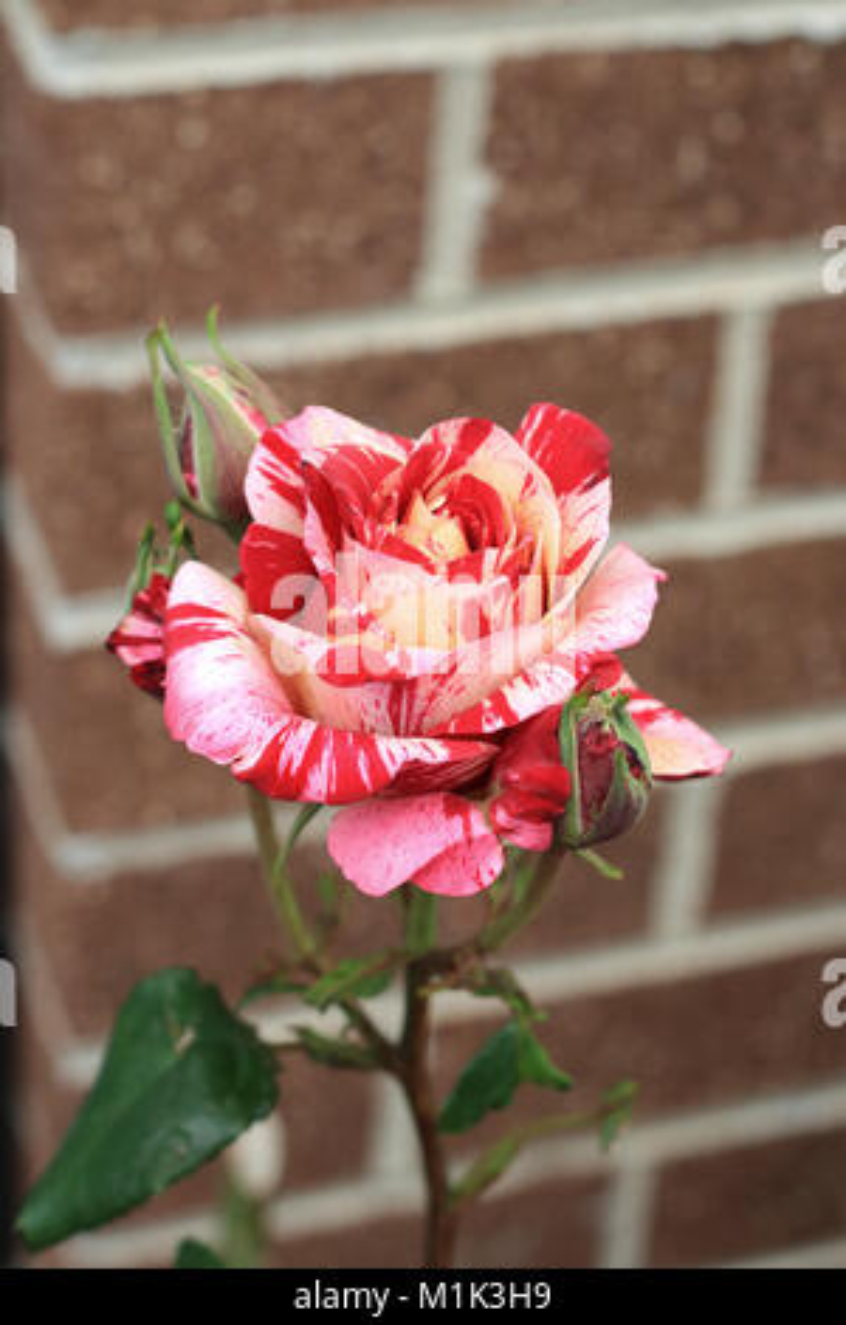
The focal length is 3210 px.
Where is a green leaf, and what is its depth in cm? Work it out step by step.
Location: (153, 1106)
Opposite edges: (35, 1250), (229, 1013)
Apparent size = √((229 − 35)² + (1250 − 1013)²) = 306 px
Physical size ≈ 5.7 cm
Depth = focal length × physical size / apparent size = 3210 × 5.7 / 306 = 59.8 cm
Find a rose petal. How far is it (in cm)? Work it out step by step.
Location: (263, 714)
Opposite edges: (167, 644), (458, 785)
Apparent size = √((458 − 167)² + (785 − 644)²) = 323 px
Physical size ≈ 4.9 cm
Depth = focal length × physical size / apparent size = 3210 × 4.9 / 323 = 48.7 cm
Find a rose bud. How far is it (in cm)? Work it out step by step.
Location: (210, 427)
Opposite edges: (210, 317), (235, 537)
Apparent size = √((235 − 210)² + (537 − 317)²) = 221 px
Physical size ≈ 3.6 cm
Depth = focal length × physical size / apparent size = 3210 × 3.6 / 221 = 52.3 cm
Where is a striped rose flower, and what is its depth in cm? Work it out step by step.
Location: (413, 632)
Opposite edges: (221, 762), (604, 486)
Apparent size = √((604 − 221)² + (762 − 486)²) = 472 px
Physical size ≈ 7.3 cm
Depth = focal length × physical size / apparent size = 3210 × 7.3 / 472 = 49.6 cm
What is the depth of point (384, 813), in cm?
49.9
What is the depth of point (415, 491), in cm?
51.0
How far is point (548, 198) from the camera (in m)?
0.819
